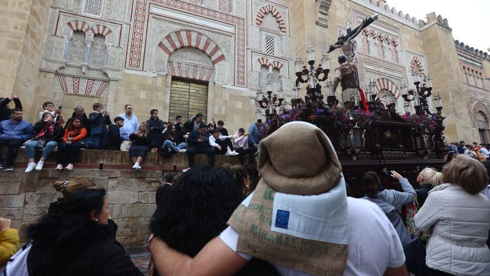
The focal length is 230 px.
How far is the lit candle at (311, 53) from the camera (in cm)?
455.9
